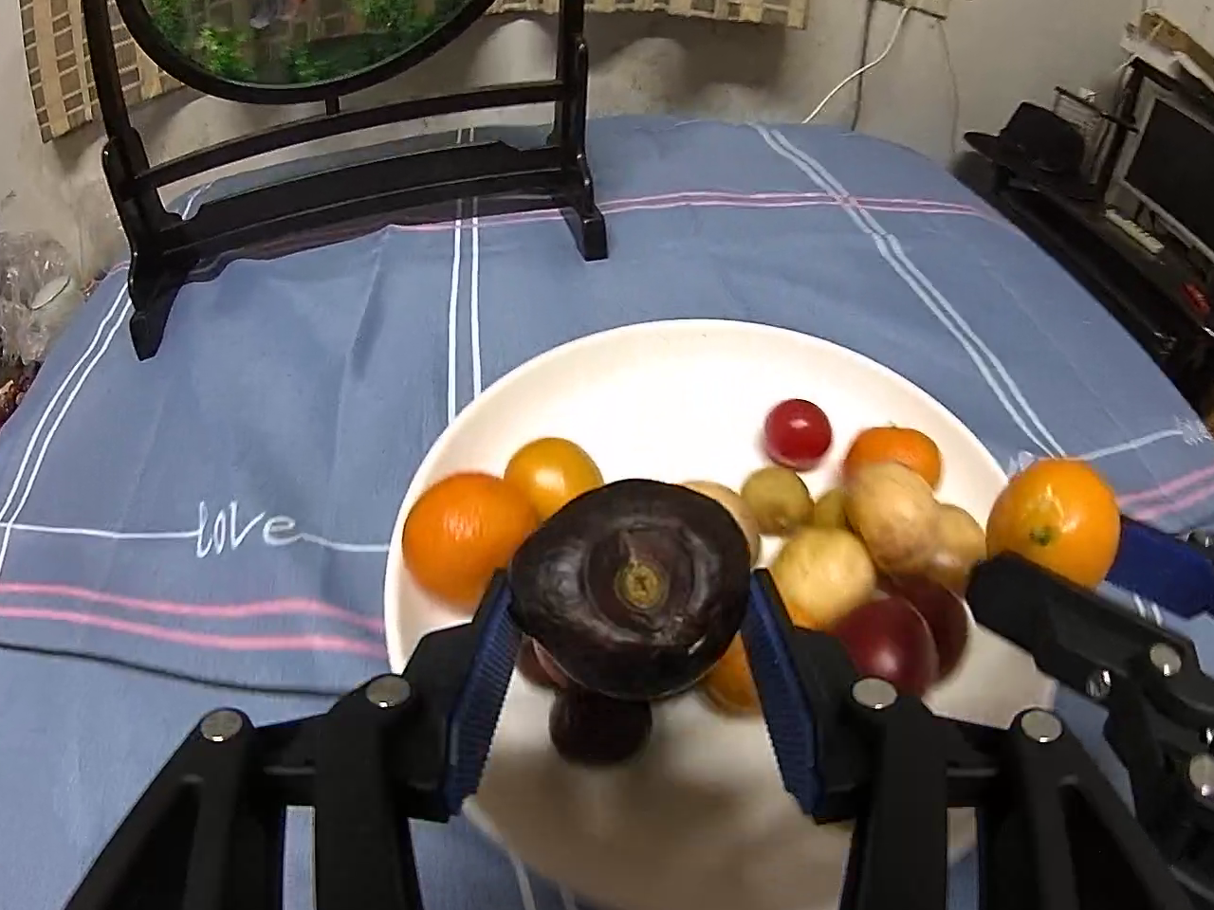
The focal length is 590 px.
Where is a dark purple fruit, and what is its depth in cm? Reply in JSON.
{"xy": [599, 732], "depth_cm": 15.7}
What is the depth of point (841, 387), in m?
0.271
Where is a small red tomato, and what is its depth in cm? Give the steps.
Location: (800, 436)
Edges: (763, 434), (832, 434)
Apparent span = 832 - 763 = 69 px
True span ≈ 3.0 cm
Depth = focal length · true span / apparent span = 590 · 3.0 / 69 = 25.7 cm
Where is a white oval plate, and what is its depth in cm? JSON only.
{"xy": [694, 839], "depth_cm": 15.0}
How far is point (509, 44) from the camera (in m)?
0.831
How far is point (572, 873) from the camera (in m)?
0.125
